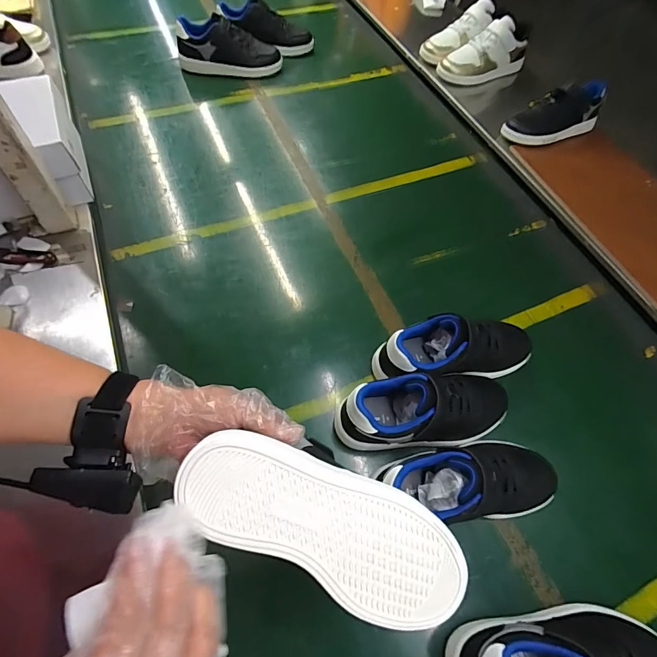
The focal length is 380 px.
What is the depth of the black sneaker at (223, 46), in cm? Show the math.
Edges: (176, 43), (281, 52)
True size across the view ≈ 23.3 cm
Apparent size = √((281 − 176)² + (52 − 43)²) = 105 px
Distance from the camera = focal length × true size / apparent size = 380 × 23.3 / 105 = 84.3 cm
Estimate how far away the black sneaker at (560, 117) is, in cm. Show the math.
Edges: (500, 132), (604, 99)
True size across the view ≈ 22.4 cm
Apparent size = √((604 − 500)² + (132 − 99)²) = 109 px
Distance from the camera = focal length × true size / apparent size = 380 × 22.4 / 109 = 78.1 cm
